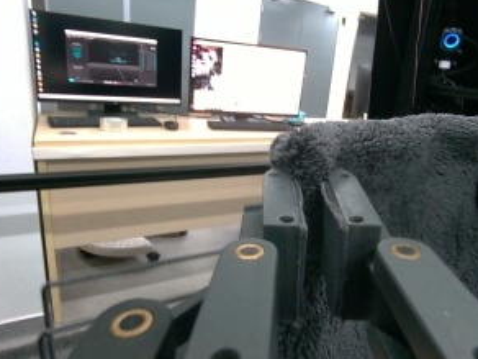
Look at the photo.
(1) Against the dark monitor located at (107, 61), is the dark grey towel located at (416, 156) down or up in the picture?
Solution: down
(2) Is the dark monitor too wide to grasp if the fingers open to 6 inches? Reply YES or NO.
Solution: YES
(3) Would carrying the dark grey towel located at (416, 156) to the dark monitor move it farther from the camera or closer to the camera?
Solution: farther
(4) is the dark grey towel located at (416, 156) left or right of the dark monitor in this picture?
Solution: right
